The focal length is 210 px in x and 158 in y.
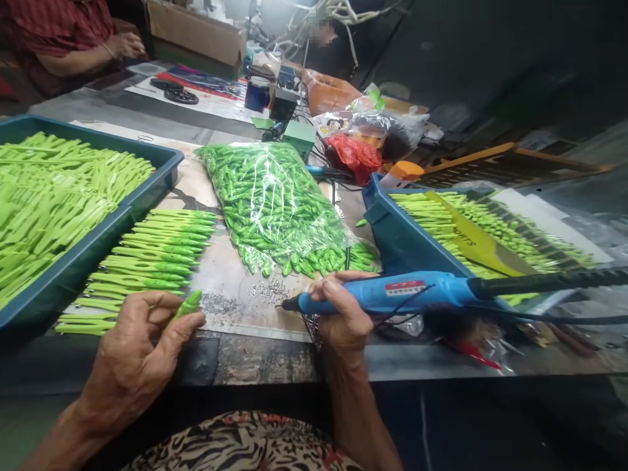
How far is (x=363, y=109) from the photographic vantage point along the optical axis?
2.765 feet

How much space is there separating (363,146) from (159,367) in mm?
871

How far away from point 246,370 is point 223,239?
0.841ft

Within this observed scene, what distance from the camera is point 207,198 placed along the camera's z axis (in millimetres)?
413

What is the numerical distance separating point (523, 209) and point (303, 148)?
0.59 metres

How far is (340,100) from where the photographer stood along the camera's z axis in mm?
1422

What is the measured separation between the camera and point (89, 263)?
0.21m

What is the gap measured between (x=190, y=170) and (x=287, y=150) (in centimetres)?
24.4

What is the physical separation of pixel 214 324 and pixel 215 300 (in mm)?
42

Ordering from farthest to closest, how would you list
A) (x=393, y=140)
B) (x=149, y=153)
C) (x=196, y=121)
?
(x=393, y=140) → (x=196, y=121) → (x=149, y=153)

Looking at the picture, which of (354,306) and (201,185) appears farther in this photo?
(201,185)

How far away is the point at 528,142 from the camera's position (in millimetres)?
3771

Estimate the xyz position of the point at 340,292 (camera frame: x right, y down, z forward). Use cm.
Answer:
(2.2, 7.0, 20.0)

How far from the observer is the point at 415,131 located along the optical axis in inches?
31.96

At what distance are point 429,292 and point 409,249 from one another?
219 mm

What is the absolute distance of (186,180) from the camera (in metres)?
0.42

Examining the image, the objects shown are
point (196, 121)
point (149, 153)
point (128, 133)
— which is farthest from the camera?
point (196, 121)

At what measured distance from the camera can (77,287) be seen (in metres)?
0.21

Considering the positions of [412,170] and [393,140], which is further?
[393,140]

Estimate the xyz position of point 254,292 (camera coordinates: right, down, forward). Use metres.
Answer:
(-0.095, 0.121, 0.316)

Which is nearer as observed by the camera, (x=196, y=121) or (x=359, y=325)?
(x=359, y=325)

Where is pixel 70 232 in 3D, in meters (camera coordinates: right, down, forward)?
(-0.316, -0.005, 0.212)

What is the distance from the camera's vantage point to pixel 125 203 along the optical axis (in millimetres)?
246
